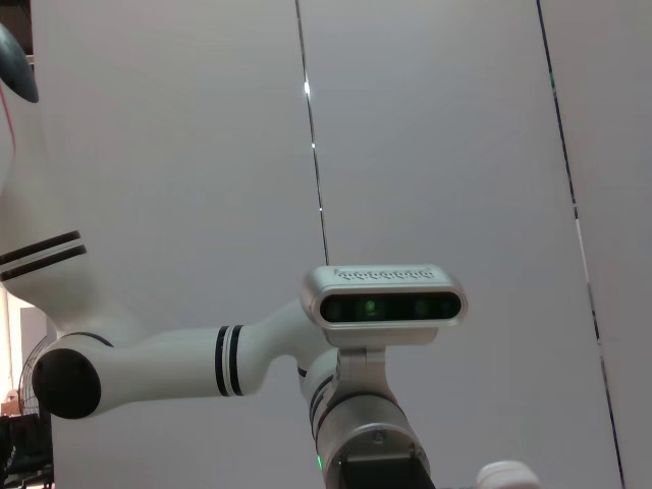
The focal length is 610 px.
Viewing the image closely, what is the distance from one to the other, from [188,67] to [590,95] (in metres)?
0.594

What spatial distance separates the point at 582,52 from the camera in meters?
0.927

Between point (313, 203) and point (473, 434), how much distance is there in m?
0.411

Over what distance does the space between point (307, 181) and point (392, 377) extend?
315 mm

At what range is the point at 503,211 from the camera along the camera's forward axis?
37.32 inches

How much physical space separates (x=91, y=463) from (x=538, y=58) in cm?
88.2

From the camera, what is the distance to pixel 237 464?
33.97 inches

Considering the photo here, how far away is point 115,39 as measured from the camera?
912mm

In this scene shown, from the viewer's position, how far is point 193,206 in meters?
0.897

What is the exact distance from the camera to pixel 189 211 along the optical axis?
895 millimetres

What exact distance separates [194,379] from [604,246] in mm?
642

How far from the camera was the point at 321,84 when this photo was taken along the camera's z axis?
93.4 centimetres

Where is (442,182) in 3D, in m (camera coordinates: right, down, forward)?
(0.167, -0.096, 0.941)

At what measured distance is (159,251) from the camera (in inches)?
34.84

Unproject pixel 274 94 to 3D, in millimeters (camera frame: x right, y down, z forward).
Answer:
(-87, -227, 926)

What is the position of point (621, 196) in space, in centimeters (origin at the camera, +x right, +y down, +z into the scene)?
(40.5, -7.0, 87.4)

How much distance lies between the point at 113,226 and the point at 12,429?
0.332m

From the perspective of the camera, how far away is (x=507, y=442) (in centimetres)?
90.8
